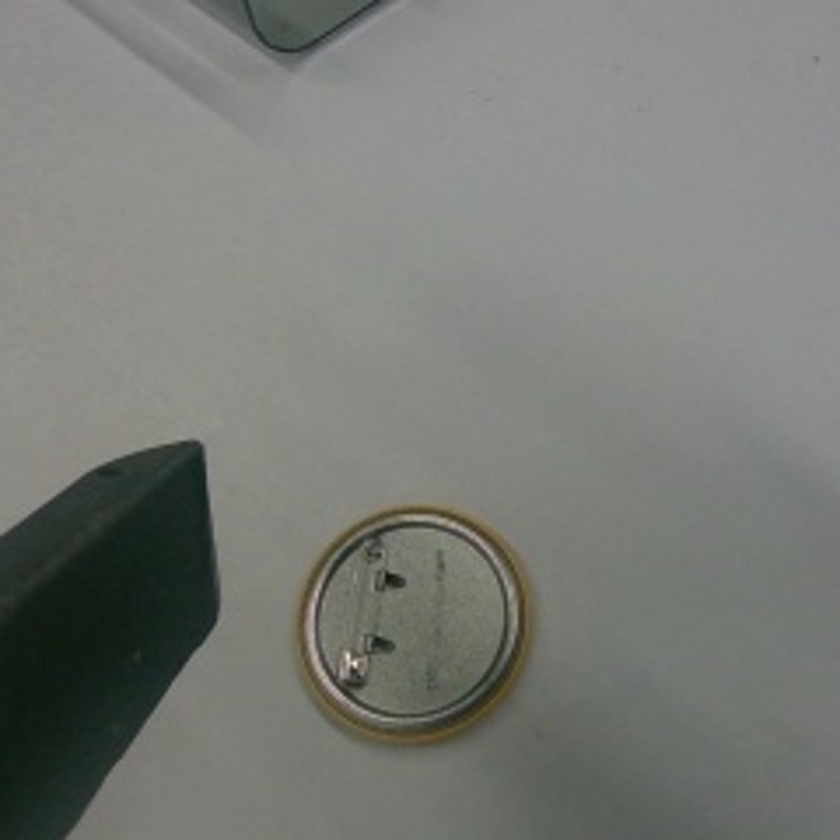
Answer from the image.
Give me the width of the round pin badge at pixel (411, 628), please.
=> 0.044 meters.
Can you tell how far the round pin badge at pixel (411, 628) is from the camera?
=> 0.146 meters.
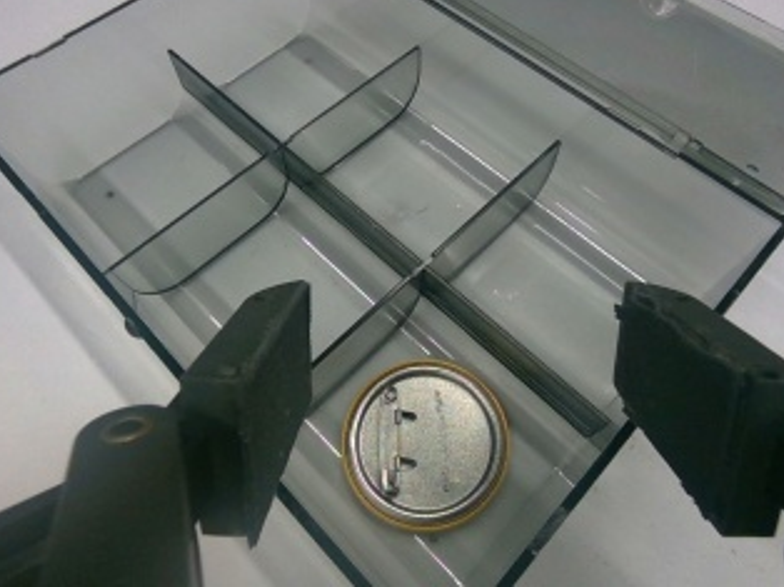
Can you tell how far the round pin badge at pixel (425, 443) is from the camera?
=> 0.141 meters.
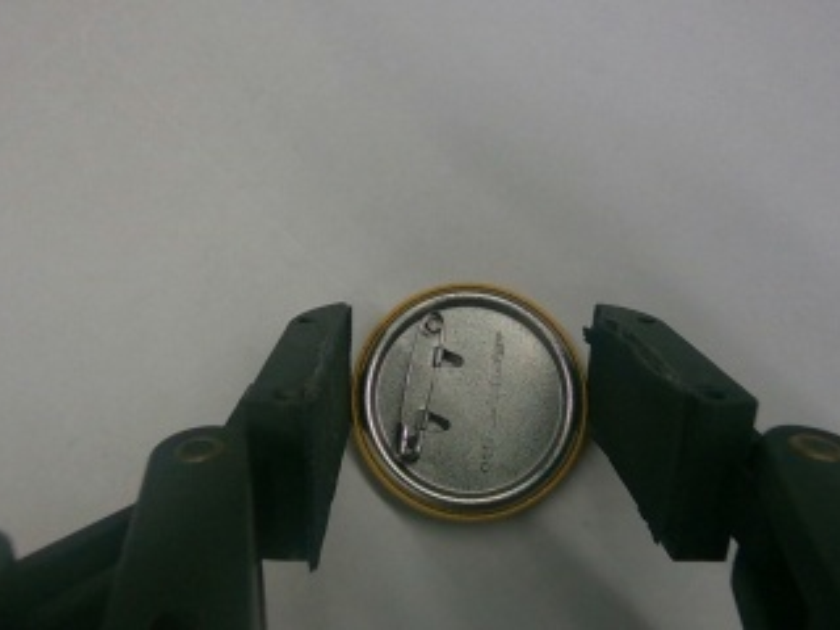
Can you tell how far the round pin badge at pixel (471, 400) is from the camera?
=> 0.094 meters.
